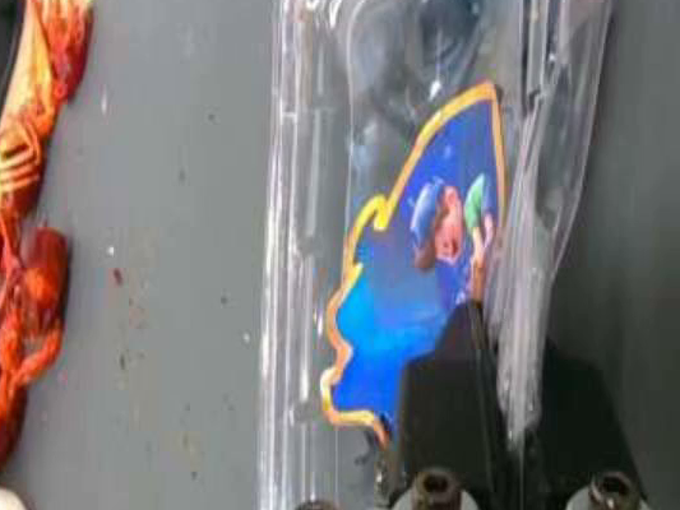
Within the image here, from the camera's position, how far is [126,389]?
29.9 centimetres

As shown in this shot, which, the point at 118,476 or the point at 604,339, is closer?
the point at 604,339

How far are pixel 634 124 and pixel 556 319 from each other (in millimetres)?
36

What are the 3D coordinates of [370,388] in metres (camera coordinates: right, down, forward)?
(0.008, 0.026, 0.157)

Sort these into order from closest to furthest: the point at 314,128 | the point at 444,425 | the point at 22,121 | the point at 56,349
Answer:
the point at 444,425, the point at 314,128, the point at 56,349, the point at 22,121

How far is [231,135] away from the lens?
26.1cm

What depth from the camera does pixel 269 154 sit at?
0.235m

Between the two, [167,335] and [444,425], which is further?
[167,335]

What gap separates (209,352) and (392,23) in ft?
0.401

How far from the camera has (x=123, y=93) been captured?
36.2cm

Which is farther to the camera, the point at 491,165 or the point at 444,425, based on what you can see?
the point at 491,165

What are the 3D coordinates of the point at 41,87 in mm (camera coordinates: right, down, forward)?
(-194, -81, 449)

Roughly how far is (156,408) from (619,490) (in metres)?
0.221

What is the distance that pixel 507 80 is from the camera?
0.483 feet

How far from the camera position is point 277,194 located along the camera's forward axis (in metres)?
0.219

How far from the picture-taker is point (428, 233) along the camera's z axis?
0.506ft

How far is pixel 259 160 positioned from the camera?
0.795 feet

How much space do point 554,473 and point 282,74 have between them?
16.2cm

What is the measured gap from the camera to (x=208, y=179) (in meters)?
0.271

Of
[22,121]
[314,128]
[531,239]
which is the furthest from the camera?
[22,121]

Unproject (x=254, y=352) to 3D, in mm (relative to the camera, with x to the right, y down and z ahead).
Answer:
(-29, 26, 223)

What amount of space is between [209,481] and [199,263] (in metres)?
0.069

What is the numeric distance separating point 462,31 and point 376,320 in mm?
61
